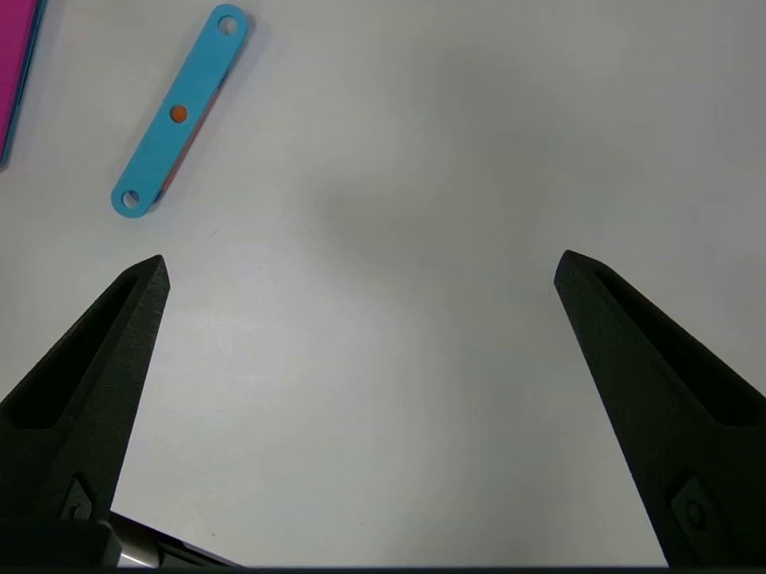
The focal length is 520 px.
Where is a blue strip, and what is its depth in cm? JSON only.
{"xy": [210, 60], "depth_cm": 26.0}
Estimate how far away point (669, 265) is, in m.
0.279
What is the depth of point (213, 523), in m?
0.303
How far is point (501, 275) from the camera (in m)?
0.281
